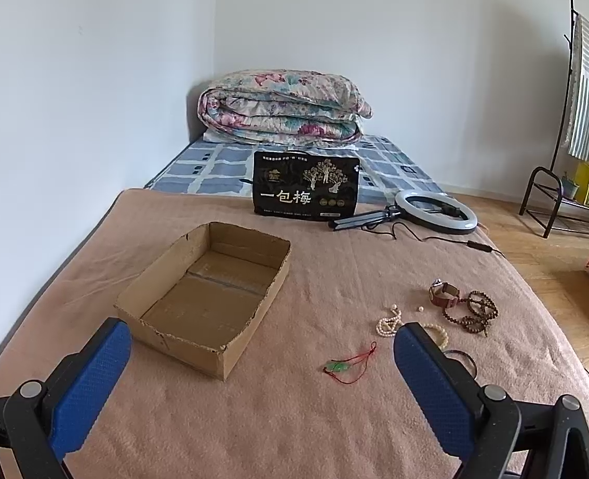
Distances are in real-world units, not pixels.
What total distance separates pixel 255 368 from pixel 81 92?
603 mm

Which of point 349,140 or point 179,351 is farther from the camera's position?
point 349,140

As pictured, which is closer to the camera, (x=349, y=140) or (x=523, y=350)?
(x=523, y=350)

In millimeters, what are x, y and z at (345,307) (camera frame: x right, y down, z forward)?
(82, 107, 500)

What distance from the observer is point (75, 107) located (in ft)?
1.568

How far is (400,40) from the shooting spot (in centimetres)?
152.4

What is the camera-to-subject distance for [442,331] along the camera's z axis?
1.509 ft

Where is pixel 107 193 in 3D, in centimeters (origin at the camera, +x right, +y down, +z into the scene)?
(-44.2, -11.0, 66.5)

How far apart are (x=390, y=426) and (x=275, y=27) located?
5.952 ft

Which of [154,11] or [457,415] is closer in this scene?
[457,415]

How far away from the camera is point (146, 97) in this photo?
809 millimetres

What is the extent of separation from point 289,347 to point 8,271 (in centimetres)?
44.8

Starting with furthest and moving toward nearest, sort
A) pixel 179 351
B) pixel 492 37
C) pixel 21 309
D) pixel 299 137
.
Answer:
pixel 492 37, pixel 299 137, pixel 21 309, pixel 179 351

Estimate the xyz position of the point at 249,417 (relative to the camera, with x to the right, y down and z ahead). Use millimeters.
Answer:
(-47, 203, 322)

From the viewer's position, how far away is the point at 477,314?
49.3 cm

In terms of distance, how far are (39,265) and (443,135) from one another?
210.4 cm

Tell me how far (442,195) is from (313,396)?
0.836 meters

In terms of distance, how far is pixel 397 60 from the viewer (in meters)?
1.587

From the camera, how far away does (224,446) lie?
28.7cm

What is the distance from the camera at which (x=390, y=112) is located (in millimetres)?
1753

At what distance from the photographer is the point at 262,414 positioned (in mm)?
328

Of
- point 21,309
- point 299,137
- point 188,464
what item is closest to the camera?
point 188,464

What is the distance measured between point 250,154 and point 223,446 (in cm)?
107.1
